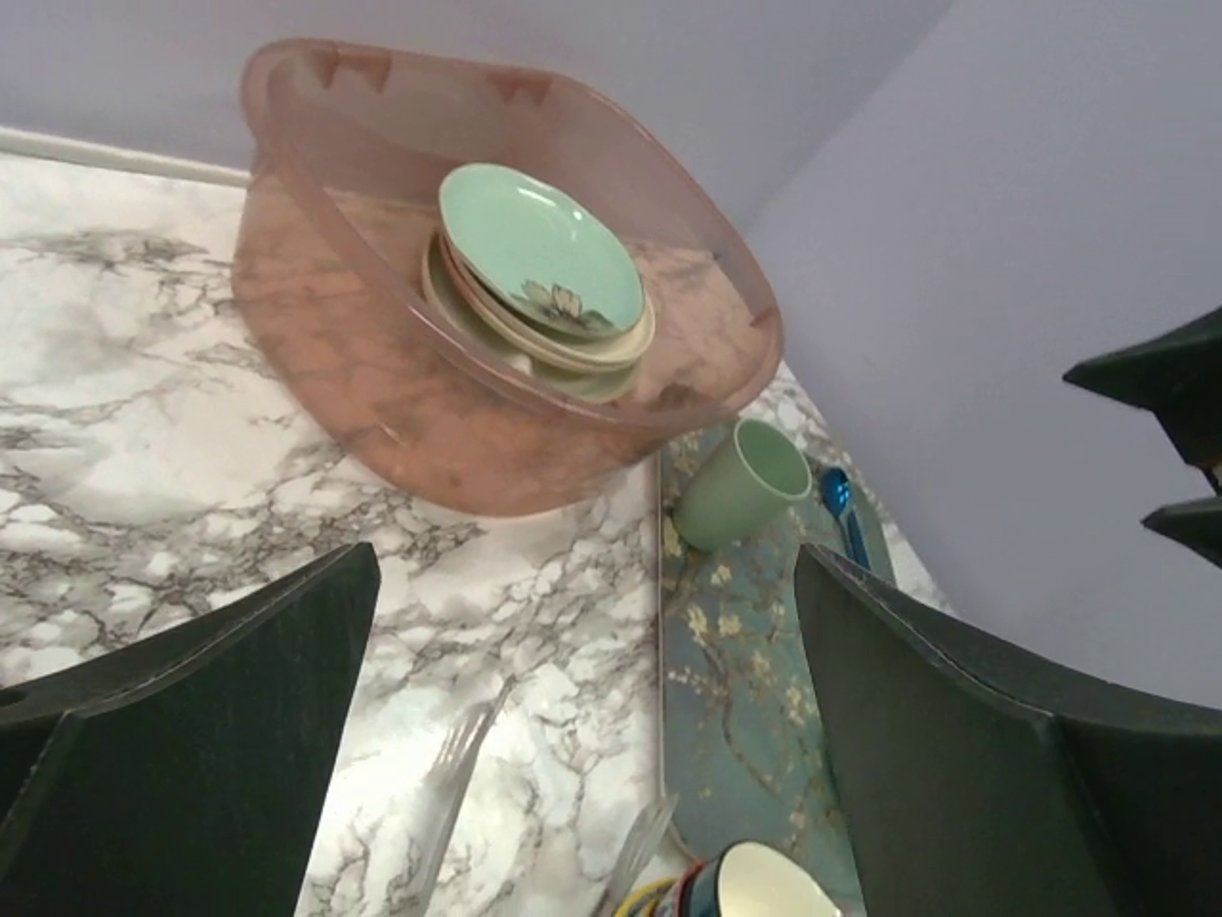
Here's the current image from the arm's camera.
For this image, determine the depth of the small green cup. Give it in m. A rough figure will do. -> 0.62
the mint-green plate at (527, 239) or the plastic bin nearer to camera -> plastic bin
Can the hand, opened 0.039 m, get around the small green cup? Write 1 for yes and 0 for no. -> 0
